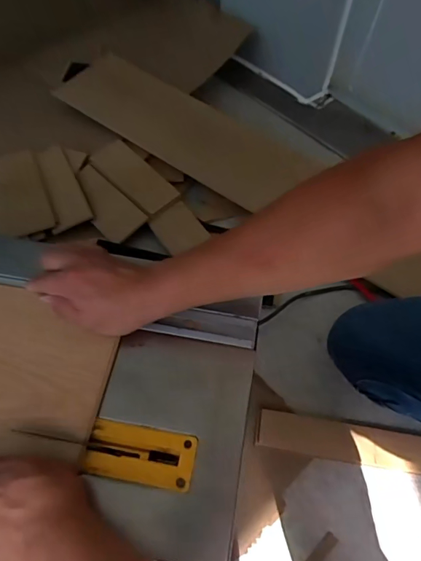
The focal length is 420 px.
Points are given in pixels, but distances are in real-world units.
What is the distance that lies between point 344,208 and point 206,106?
0.783m

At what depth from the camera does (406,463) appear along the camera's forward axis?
2.180ft

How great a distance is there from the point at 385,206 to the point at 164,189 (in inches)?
26.05

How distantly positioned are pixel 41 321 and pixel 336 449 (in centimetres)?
49.9

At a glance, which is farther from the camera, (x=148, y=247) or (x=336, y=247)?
(x=148, y=247)

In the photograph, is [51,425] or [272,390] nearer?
[51,425]

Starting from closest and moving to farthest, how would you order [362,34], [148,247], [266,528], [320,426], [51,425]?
[51,425]
[266,528]
[320,426]
[148,247]
[362,34]

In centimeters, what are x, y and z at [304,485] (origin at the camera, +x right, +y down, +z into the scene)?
(14.4, 31.6, 65.4)

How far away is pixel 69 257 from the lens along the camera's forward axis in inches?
17.29

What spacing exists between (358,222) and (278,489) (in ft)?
1.593

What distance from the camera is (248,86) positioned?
1167mm

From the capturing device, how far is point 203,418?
1.361ft

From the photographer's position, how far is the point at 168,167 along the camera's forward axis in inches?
36.71

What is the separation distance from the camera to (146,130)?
1004 millimetres

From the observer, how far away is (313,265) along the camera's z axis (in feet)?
1.184

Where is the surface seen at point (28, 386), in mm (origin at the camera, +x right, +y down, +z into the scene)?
(-180, 105, 419)

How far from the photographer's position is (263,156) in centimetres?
109.8

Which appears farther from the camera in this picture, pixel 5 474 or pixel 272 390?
pixel 272 390

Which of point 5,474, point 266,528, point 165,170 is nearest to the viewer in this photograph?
point 5,474

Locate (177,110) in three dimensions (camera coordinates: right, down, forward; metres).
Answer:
(-0.075, -0.384, 0.960)

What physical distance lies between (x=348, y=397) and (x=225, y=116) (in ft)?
2.296

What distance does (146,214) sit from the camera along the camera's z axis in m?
0.870

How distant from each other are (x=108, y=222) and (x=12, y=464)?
0.585m
